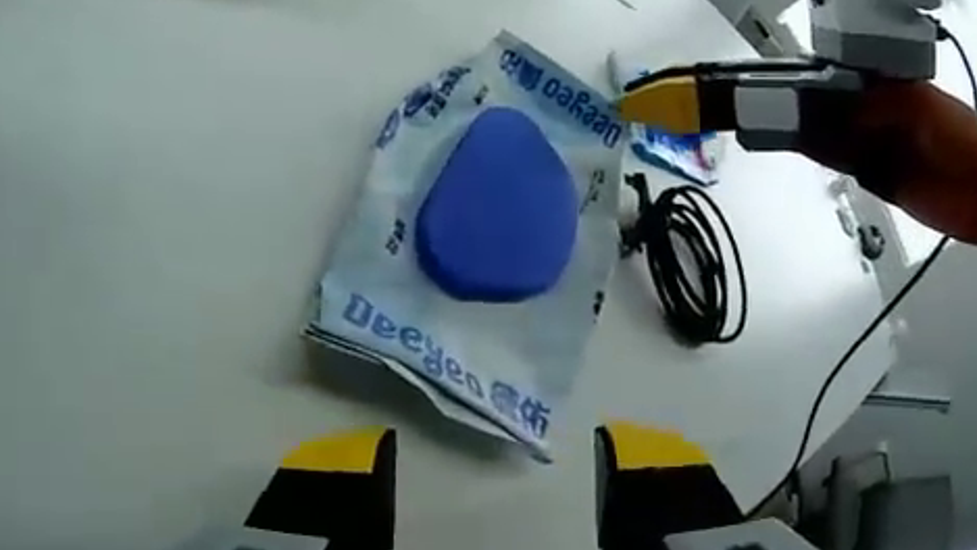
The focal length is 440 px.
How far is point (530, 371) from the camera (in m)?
0.169
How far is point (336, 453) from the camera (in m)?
0.088
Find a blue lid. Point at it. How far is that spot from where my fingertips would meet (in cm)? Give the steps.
Where the fingertips would meet: pixel (488, 408), depth ≈ 12.4 cm
Blue lid: pixel (494, 232), depth ≈ 18.4 cm
Forward = object depth − fingertip depth = 18.4 − 12.4 = 6.0 cm
Right of the fingertips ≈ 0.2 cm
Down from the fingertips ≈ -5.3 cm
Total distance = √(forward² + right² + down²) = √(6.0² + 0.2² + (-5.3)²) = 8.0 cm
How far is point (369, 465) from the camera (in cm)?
8.5
